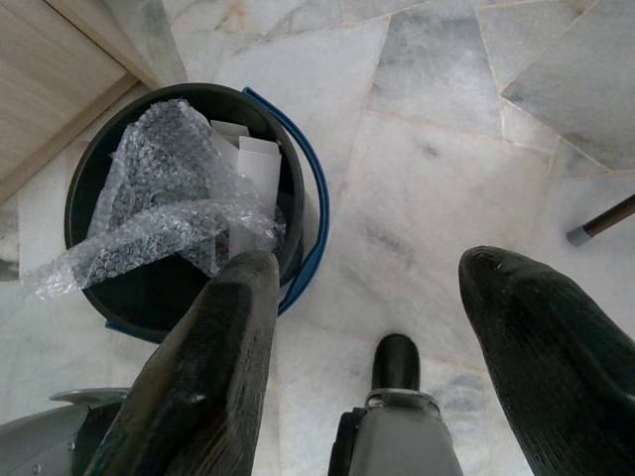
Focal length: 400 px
Which is nearer to the camera, would you say: the point at (242, 213) or the point at (29, 402)?
1) the point at (242, 213)
2) the point at (29, 402)

1

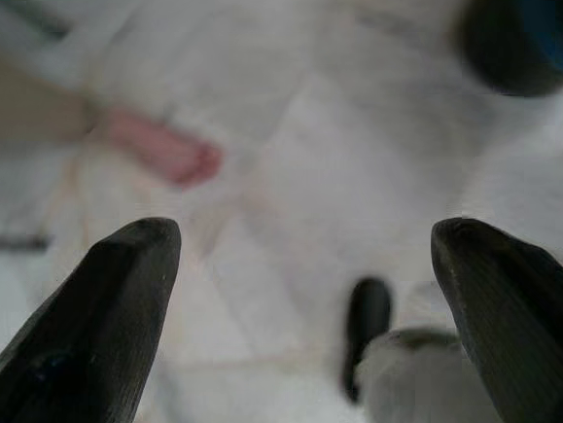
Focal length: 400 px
Which is nearer to the camera, would you say: the point at (262, 3) or the point at (248, 359)?
1) the point at (262, 3)
2) the point at (248, 359)

2

